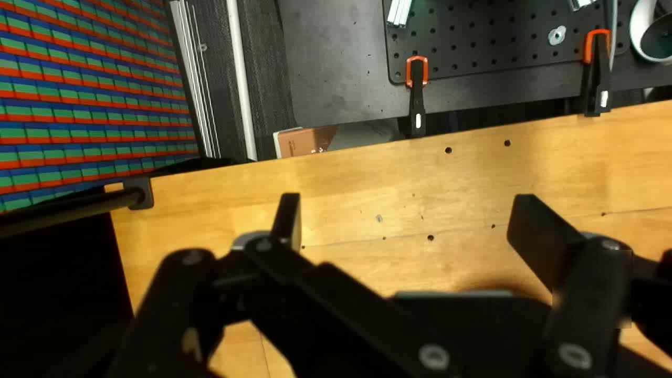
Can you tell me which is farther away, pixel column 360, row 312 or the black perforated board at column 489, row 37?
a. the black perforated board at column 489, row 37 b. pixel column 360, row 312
a. the black perforated board at column 489, row 37
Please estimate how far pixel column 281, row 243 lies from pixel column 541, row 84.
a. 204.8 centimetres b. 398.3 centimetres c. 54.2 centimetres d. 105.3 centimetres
c. 54.2 centimetres
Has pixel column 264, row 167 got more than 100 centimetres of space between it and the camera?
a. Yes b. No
b. No
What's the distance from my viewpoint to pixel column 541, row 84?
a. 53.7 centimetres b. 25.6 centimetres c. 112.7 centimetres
a. 53.7 centimetres
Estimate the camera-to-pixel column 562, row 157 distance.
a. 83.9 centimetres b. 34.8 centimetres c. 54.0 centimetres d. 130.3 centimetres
c. 54.0 centimetres
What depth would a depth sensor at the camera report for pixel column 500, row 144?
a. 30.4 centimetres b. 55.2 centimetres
b. 55.2 centimetres
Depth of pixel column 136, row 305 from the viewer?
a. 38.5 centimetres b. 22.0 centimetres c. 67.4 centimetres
c. 67.4 centimetres
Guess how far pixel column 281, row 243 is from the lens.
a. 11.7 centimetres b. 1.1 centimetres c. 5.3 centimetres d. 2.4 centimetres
a. 11.7 centimetres
